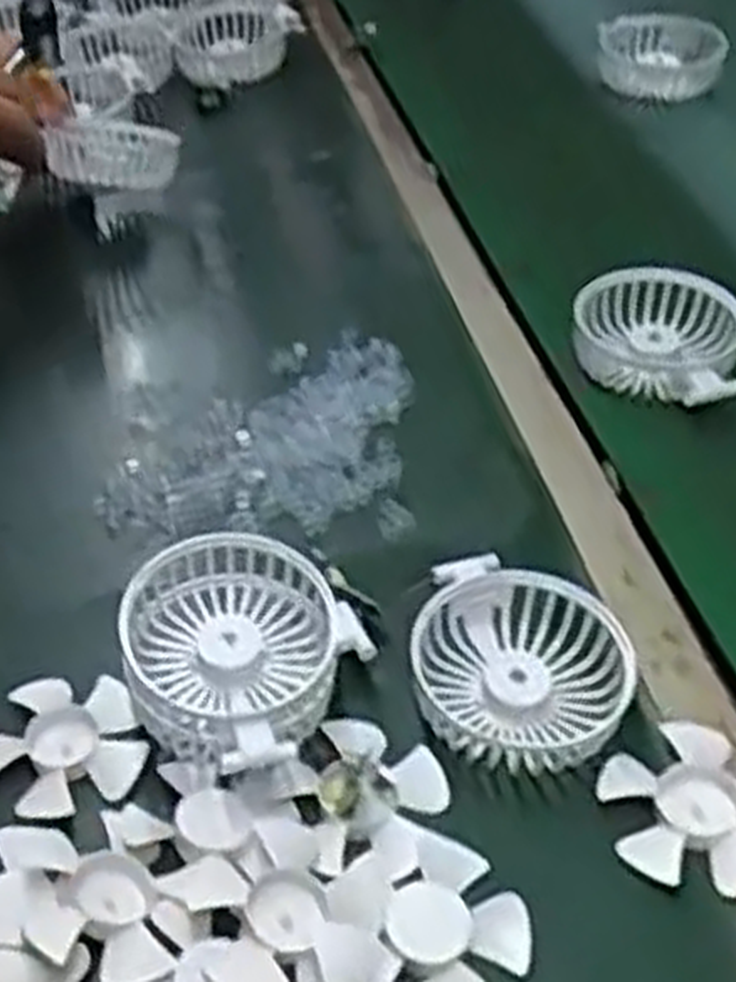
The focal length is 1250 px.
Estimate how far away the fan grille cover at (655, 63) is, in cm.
97.3
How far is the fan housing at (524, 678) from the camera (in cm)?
52.8
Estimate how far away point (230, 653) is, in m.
0.502
